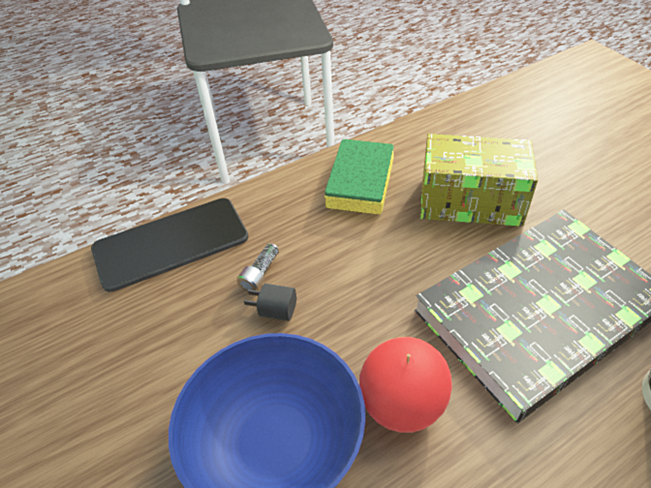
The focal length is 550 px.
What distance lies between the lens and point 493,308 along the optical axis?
0.511 meters

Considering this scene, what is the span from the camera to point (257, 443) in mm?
460

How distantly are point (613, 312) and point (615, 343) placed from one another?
32 mm

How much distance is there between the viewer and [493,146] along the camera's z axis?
59.9cm

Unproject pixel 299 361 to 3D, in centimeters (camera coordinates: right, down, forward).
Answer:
(-2.2, 10.3, 48.5)

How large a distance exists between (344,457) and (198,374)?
0.448 ft

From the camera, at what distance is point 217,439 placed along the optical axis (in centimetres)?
46.0

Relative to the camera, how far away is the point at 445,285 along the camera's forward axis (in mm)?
532

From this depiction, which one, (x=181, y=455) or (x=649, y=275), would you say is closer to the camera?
(x=181, y=455)

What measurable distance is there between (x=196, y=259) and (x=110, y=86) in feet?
6.726

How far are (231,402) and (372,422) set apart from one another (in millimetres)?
123

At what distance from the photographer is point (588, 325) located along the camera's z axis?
1.613 feet

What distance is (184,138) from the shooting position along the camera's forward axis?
211.5 cm

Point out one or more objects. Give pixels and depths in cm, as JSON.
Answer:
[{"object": "charger", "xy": [274, 301], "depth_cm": 52.7}, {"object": "book", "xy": [542, 311], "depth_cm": 50.5}, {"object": "sponge", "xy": [359, 176], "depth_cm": 64.3}, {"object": "phone", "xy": [167, 244], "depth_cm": 61.0}]

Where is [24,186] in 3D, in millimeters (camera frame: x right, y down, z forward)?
(-1033, -199, 1973)

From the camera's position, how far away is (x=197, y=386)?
0.461 meters

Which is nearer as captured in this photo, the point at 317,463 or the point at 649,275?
the point at 317,463
